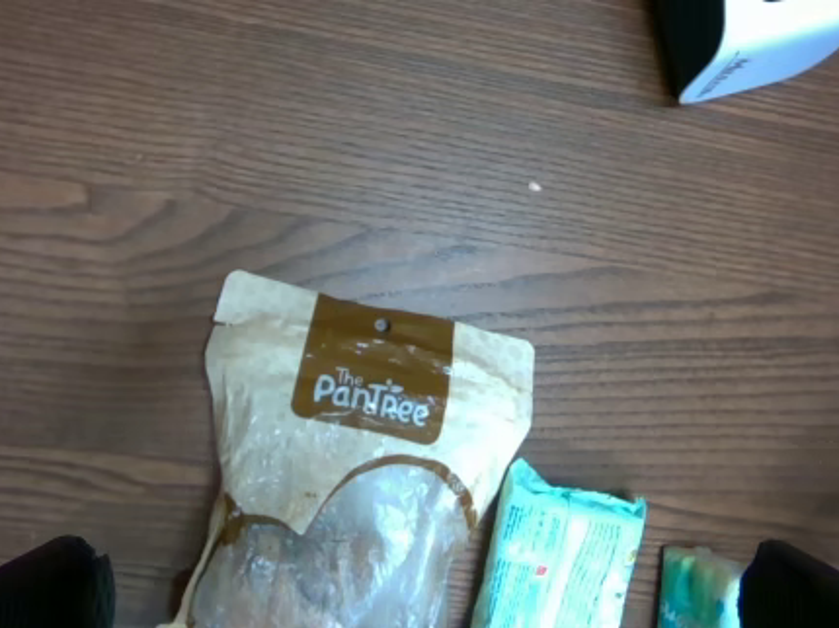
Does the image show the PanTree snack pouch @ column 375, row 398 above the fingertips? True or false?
true
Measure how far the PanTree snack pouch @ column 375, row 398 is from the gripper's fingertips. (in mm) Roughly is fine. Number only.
192
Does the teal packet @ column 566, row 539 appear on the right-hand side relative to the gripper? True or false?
true
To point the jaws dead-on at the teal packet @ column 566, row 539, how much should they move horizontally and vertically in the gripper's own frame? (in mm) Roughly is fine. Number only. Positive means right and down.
77, 142
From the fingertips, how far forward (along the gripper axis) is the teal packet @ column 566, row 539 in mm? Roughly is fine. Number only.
163
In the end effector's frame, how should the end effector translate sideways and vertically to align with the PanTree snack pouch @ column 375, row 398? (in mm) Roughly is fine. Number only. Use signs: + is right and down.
-14, 73
